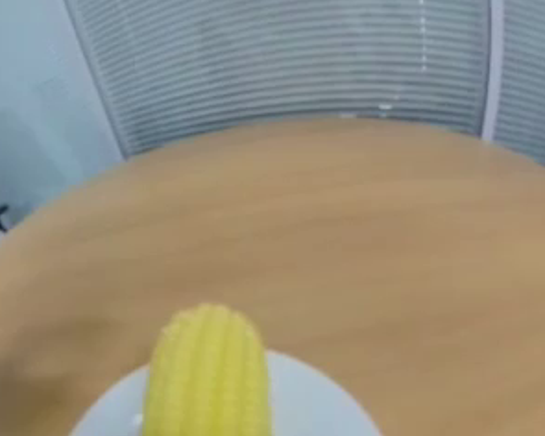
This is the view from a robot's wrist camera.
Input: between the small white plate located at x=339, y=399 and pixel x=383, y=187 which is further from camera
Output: pixel x=383, y=187
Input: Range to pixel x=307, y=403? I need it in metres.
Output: 0.11 m
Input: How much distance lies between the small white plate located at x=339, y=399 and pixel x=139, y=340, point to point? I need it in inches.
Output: 5 in
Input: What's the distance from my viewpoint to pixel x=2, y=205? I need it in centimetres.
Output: 102 cm
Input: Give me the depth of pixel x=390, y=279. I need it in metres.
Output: 0.20 m
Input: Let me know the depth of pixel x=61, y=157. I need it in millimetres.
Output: 973 mm
